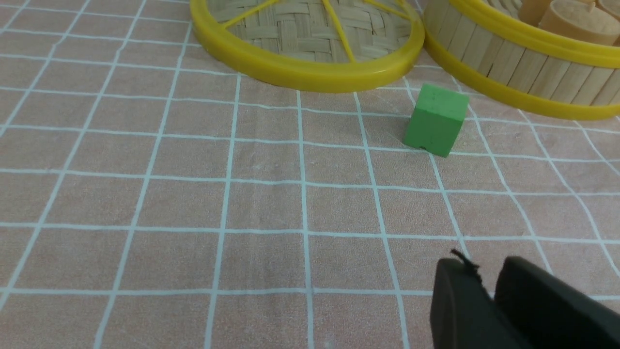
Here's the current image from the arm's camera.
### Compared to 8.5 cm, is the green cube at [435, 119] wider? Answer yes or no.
No

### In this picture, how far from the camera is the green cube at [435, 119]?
About 29.9 cm

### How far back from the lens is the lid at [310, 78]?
About 33.7 cm

